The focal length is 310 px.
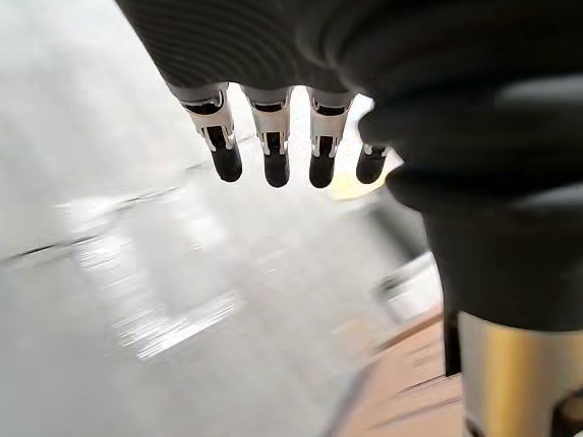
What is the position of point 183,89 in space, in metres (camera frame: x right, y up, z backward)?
(-0.031, 0.037, -0.093)

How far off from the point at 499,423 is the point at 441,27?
0.302 ft

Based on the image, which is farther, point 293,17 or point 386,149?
point 386,149

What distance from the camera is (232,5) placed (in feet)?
0.211

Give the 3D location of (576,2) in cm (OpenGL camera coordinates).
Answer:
(4.0, 3.0, -4.2)

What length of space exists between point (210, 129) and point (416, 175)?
10.1 cm

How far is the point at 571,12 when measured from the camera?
4.3 centimetres

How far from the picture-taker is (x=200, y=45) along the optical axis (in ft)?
0.249

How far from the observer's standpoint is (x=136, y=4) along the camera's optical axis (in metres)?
0.066

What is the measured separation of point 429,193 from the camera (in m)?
0.059

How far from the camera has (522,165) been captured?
51 mm

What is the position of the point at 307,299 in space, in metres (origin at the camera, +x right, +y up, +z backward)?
(0.050, -0.240, -0.898)

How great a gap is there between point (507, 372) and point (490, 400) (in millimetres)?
13

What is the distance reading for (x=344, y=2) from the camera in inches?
2.11

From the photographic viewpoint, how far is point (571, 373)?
58 mm

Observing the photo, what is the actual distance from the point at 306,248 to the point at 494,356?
0.907 m

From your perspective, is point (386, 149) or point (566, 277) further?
point (386, 149)

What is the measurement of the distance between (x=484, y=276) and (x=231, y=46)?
0.246ft

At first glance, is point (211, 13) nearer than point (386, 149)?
Yes

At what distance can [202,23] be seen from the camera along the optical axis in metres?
0.070

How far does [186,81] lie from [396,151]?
0.061 meters
